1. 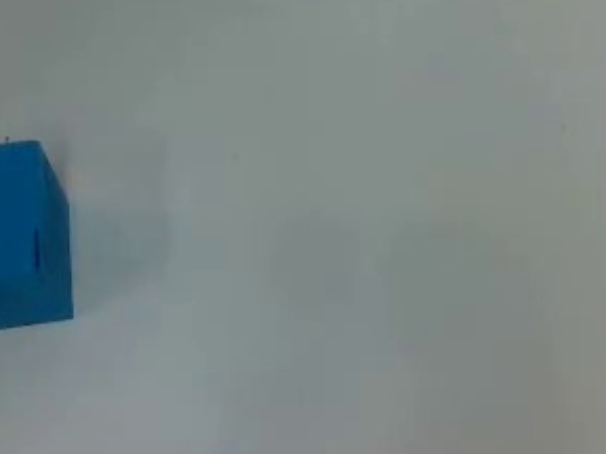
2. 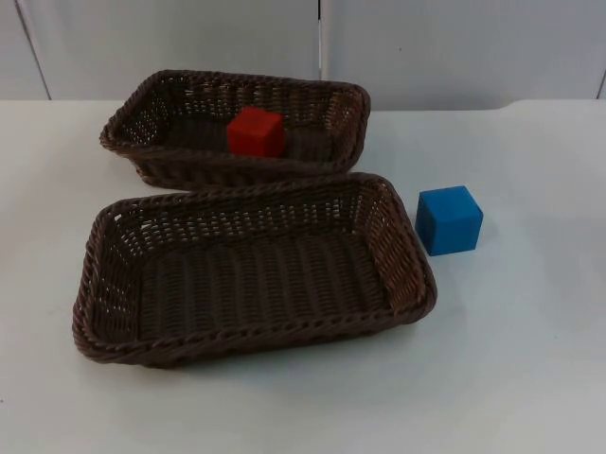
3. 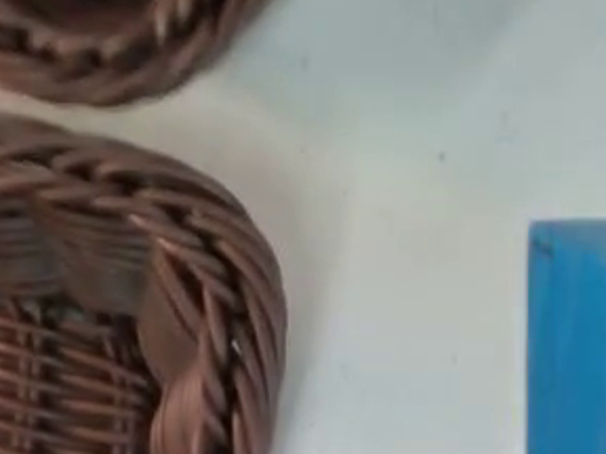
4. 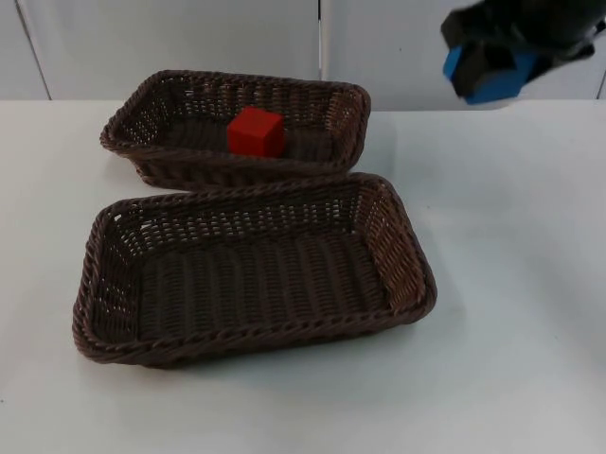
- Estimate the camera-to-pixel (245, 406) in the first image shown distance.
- 17.6 inches.
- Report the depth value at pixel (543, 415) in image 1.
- 17.3 inches.
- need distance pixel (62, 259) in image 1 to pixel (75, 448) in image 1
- 2.6 inches.
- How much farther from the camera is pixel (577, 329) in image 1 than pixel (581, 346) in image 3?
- 13.9 inches.
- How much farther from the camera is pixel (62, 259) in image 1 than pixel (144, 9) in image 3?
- 7.9 inches.
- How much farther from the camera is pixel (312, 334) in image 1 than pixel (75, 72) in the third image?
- 8.0 inches.
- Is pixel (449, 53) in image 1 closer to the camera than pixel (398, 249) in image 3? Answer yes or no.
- No.
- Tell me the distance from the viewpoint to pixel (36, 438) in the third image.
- 11.9 inches.
